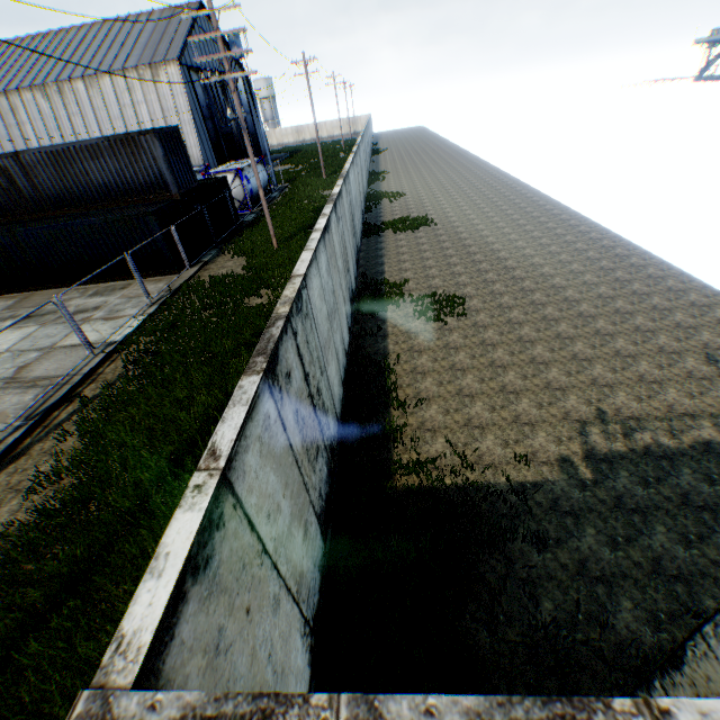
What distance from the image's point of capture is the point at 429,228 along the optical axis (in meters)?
19.1

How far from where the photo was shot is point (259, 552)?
10.4 ft

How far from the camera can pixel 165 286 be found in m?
16.2

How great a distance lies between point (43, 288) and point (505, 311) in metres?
22.3

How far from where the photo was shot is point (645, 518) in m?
5.67

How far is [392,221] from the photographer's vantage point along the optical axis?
2030cm

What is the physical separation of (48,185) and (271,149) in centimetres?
7065

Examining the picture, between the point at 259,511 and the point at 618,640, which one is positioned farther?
the point at 618,640

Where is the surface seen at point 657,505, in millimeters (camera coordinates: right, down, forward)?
(4791, 2346, 5797)

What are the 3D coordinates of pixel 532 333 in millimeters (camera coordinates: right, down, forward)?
(4849, -742, 10109)

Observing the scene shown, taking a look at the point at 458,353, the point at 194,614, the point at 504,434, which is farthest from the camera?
the point at 458,353

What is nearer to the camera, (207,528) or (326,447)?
(207,528)

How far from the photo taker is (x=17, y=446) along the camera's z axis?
9070 millimetres

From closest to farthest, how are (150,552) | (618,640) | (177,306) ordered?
(618,640), (150,552), (177,306)

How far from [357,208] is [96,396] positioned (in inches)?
514

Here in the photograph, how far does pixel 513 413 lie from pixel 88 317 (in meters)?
16.5

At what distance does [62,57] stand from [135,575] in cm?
5634

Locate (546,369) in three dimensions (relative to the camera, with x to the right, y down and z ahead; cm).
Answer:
(455, 23, 880)

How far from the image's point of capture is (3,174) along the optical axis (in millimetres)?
17891

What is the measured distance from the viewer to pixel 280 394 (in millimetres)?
4094

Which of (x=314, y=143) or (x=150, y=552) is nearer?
(x=150, y=552)

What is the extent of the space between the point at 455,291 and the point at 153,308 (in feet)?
39.4

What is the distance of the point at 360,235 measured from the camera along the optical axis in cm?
1781
